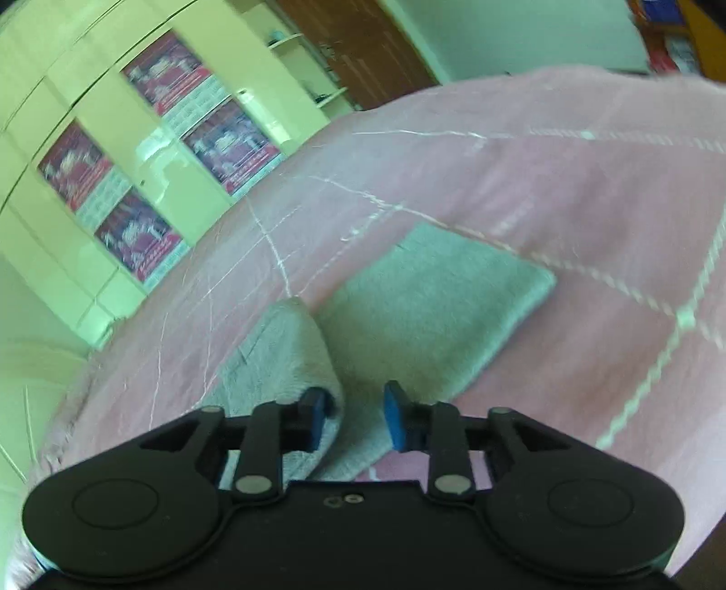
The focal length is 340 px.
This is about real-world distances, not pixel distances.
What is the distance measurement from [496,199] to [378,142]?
392mm

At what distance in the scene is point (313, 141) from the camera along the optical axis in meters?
1.100

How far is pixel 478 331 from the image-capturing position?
6.73 inches

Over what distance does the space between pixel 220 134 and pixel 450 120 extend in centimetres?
165.2

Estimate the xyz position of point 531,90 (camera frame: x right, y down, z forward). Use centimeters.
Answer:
(24.7, -31.0, 35.6)

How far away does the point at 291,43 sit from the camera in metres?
1.704

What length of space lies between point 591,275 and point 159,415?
1.621ft

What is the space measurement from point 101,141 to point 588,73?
84.39 inches

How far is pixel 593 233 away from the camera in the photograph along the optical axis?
17.0 cm

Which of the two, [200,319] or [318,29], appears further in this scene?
[318,29]

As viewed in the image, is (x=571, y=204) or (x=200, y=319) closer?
(x=571, y=204)

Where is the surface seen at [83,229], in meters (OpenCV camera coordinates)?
(-1.604, -0.482, 1.480)

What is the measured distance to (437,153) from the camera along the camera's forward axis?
384mm

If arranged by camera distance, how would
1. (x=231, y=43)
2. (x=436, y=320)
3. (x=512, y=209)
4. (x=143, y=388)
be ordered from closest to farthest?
(x=436, y=320), (x=512, y=209), (x=143, y=388), (x=231, y=43)

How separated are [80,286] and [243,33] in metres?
1.804

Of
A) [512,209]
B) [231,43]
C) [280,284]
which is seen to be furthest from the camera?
[231,43]

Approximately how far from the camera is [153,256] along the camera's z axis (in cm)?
173.0

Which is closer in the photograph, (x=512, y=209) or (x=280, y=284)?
(x=512, y=209)

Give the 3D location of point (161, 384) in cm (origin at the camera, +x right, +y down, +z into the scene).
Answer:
(-30.7, 11.5, 46.4)

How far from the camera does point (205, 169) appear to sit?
5.487 ft

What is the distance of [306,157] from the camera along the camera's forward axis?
95.2cm

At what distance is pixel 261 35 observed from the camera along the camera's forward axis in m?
1.656

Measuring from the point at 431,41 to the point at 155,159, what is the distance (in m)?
2.301
